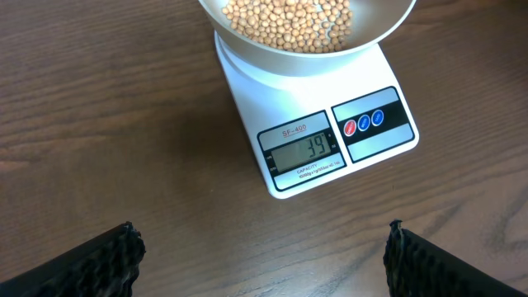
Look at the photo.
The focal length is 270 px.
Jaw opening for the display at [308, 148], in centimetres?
2.0 cm
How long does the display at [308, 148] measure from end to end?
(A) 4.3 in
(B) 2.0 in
(B)
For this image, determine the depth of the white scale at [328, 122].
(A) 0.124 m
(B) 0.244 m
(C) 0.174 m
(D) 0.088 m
(B)
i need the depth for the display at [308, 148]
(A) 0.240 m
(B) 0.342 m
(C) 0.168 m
(A)
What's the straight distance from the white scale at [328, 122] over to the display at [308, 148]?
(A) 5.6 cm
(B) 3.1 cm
(B)
